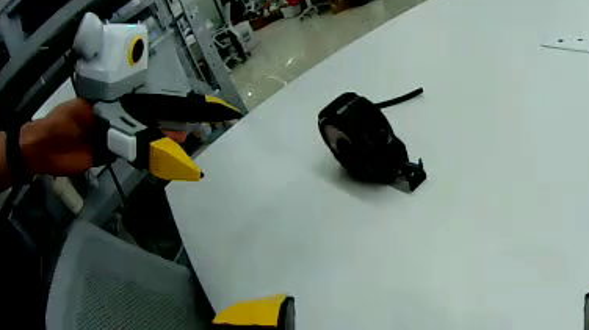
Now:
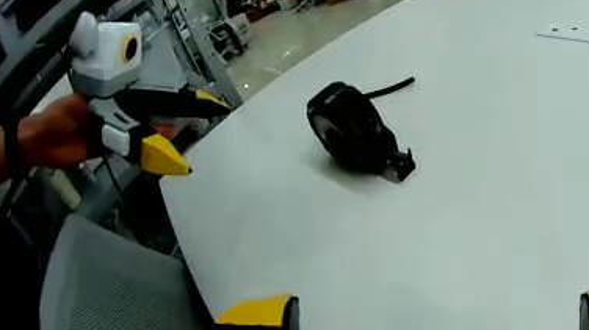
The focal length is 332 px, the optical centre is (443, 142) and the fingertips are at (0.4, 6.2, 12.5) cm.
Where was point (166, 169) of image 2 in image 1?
[175, 174]
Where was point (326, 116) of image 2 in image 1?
[337, 126]
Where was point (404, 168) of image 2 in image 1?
[415, 178]
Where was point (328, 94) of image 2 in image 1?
[340, 104]
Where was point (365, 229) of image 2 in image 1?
[373, 236]
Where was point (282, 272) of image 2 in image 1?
[291, 279]
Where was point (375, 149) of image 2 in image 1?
[385, 159]
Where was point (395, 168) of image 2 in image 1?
[406, 178]
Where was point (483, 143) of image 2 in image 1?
[491, 152]
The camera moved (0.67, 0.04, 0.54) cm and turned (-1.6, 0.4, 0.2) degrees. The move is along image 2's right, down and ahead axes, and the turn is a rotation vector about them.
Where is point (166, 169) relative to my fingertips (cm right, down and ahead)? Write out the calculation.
In image 1: (175, 174)
Lens distortion: too large to triangulate
Depth by eye ≈ 19.7 cm
Right of the camera ≈ -22.2 cm
Down from the camera ≈ 2.1 cm
Offset = (right, down, depth) − fingertips = (-22.2, 2.1, 19.7) − (0.4, 6.2, 12.5) = (-22.6, -4.1, 7.2) cm
Would the fingertips close on that exact spot? no
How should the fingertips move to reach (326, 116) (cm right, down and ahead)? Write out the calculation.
In image 1: (337, 126)
Lens distortion: small
Corrected for the turn = (337, 126) rotated by (1.6, -0.4, -0.2) degrees = (334, 117)
Shift in x = 334 − 326 = 8 px, too small to triangulate
Depth by eye ≈ 30.2 cm
Right of the camera ≈ -11.1 cm
Down from the camera ≈ -2.5 cm
Offset = (right, down, depth) − fingertips = (-11.1, -2.5, 30.2) − (0.4, 6.2, 12.5) = (-11.5, -8.7, 17.7) cm
Would the fingertips close on that exact spot? no
